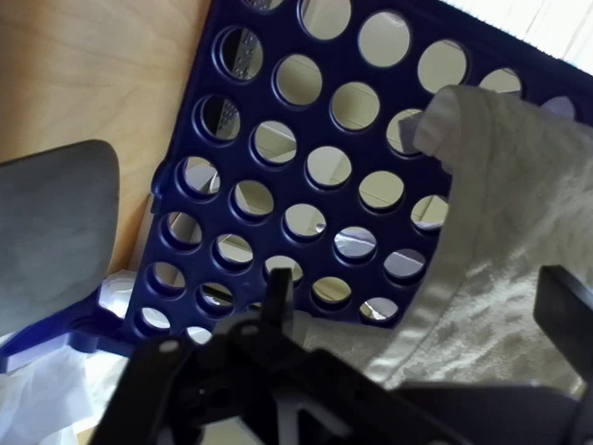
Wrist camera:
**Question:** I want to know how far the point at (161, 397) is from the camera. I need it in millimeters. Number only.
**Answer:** 92

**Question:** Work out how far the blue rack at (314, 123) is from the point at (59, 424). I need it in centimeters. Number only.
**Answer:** 26.9

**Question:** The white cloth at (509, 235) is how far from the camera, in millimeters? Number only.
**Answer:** 162

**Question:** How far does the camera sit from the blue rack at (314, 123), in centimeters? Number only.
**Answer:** 23.1

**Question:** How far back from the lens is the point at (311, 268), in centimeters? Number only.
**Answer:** 25.9

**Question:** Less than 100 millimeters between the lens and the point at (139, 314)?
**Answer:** no

